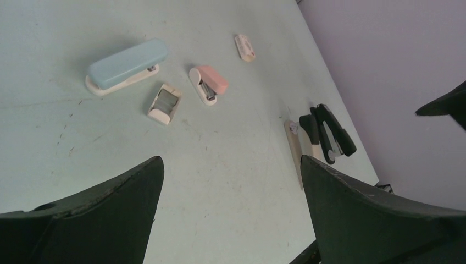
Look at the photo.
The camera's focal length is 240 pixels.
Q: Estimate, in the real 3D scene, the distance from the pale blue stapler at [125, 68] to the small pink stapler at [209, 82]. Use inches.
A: 5.1
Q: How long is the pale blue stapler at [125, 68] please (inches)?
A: 4.3
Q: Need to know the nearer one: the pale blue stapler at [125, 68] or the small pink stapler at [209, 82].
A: pale blue stapler
